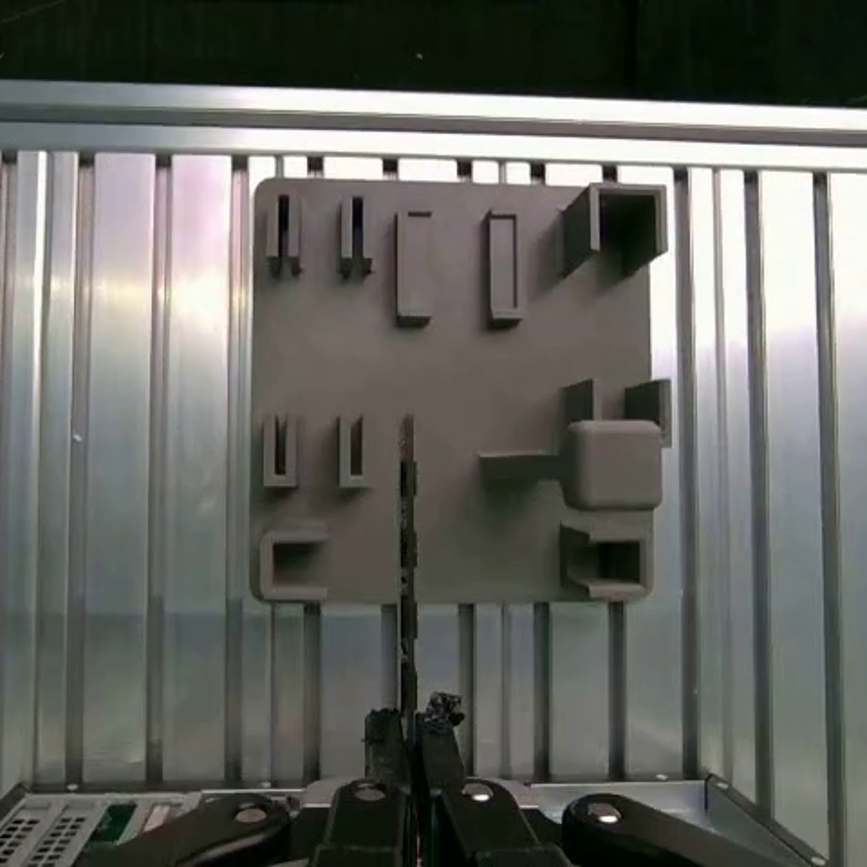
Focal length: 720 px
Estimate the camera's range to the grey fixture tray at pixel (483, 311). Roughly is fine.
About 37 cm.
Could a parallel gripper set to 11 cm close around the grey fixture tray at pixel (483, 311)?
no
